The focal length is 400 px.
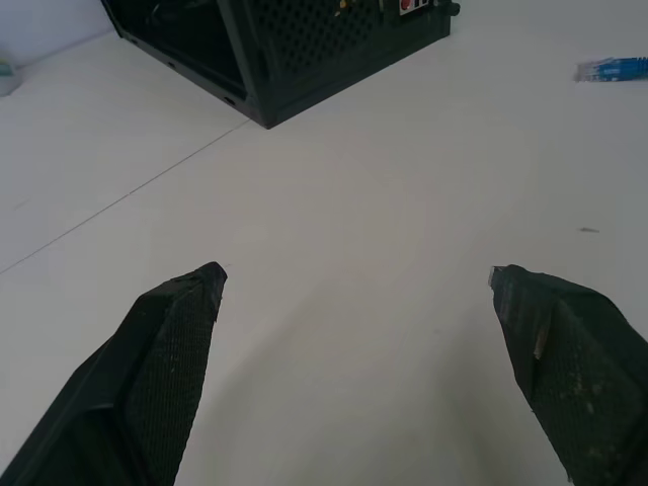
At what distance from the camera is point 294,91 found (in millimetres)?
270

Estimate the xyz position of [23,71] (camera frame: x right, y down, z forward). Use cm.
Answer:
(-37.5, -22.0, 48.5)

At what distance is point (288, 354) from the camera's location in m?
0.142

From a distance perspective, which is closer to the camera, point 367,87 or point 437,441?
point 437,441

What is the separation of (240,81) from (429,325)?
0.758ft

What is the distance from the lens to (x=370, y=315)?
152 millimetres

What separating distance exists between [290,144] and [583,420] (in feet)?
0.746

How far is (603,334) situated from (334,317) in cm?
10.0

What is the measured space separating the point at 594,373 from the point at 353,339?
0.090 meters

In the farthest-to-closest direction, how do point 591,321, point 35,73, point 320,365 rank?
point 35,73
point 320,365
point 591,321

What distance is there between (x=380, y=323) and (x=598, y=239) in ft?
0.321

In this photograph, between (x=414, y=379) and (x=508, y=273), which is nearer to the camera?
(x=508, y=273)

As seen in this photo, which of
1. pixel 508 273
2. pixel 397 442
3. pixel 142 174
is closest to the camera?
pixel 508 273

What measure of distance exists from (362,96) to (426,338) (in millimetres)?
206

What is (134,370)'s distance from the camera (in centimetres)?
6.1

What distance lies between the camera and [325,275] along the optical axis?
172 mm

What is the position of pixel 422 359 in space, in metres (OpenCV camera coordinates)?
(0.032, 0.037, 0.130)

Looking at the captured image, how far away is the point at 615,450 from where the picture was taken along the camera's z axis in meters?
0.060

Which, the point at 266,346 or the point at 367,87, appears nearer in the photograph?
the point at 266,346

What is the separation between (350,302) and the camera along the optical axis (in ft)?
0.523

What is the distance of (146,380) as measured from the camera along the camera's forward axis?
6.2 centimetres

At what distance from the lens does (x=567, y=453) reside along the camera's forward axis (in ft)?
0.232

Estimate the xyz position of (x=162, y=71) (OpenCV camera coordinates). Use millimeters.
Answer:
(-162, -176, 391)
